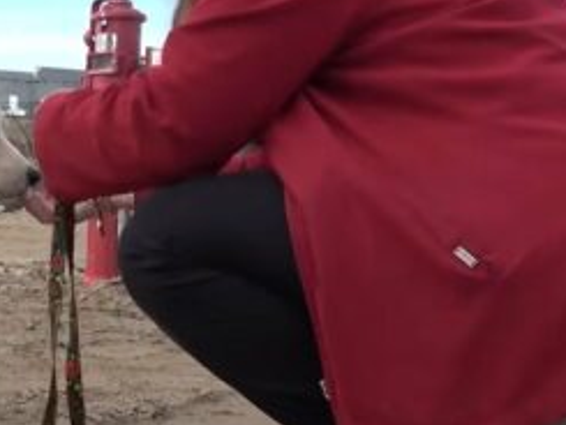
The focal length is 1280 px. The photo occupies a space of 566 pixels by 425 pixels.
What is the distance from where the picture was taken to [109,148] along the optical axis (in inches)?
95.5

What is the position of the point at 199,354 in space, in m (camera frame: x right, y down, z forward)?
(-0.17, 0.29, 2.65)

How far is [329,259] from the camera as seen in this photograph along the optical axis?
2.24 m

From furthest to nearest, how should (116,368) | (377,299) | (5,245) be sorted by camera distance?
(5,245)
(116,368)
(377,299)

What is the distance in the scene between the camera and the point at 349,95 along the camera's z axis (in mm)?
2326

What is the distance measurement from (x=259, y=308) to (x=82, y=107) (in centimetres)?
52

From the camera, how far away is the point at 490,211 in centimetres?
218

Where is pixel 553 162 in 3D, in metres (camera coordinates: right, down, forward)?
(0.45, -0.08, 2.22)

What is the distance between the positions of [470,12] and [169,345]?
3.69 m

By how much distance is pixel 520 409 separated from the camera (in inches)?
86.8

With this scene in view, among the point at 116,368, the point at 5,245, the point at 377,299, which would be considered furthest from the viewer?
the point at 5,245

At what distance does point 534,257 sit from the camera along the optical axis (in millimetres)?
2170

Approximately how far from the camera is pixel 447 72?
226 centimetres

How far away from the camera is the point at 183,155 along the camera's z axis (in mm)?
2420

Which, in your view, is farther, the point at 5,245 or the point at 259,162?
the point at 5,245

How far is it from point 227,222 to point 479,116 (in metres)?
0.52

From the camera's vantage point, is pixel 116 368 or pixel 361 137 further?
pixel 116 368

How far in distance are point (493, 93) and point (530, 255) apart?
290 millimetres

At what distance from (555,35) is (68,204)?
1022 mm

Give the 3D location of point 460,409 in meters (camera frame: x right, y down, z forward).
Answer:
(0.30, 0.34, 2.22)

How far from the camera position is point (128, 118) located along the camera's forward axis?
2388 millimetres

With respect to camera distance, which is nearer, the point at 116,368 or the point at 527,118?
the point at 527,118

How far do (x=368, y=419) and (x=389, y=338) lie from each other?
15cm
